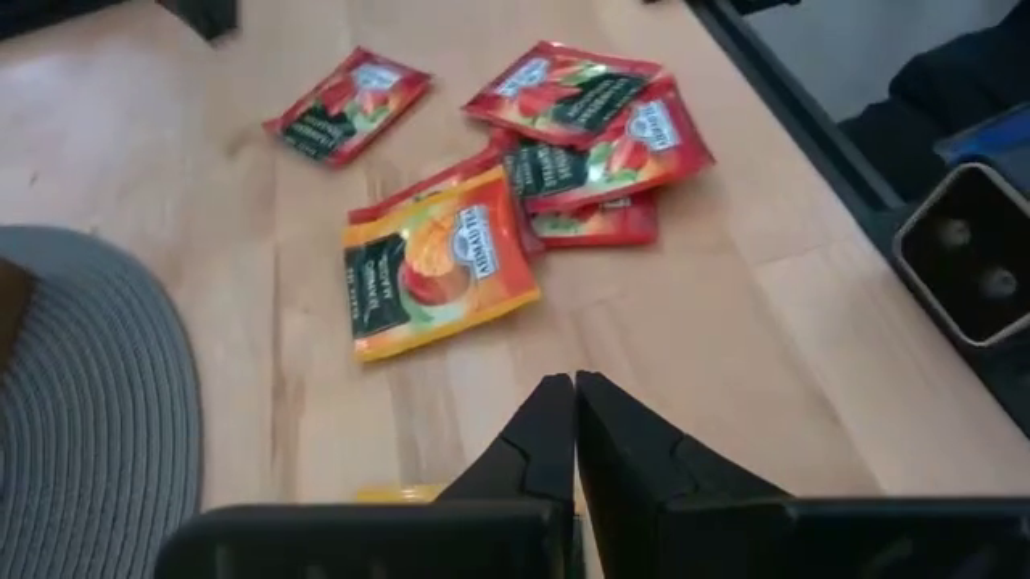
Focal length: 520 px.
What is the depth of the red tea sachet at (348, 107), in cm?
28.3
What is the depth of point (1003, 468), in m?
0.142
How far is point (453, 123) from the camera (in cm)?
26.0
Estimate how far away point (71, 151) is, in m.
0.311
